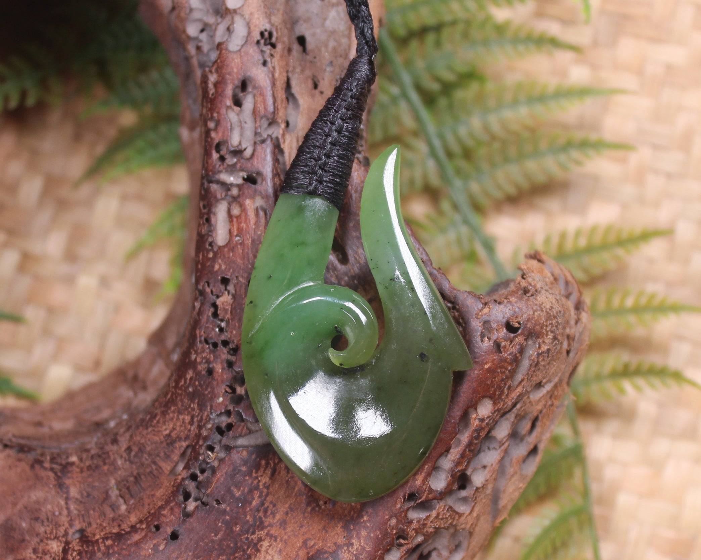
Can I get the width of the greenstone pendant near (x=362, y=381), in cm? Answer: Best guess: 3.1 cm.
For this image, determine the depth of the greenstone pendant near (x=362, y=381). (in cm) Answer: The depth is 13.4 cm.
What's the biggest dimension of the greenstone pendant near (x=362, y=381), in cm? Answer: I'd say 4.9 cm.
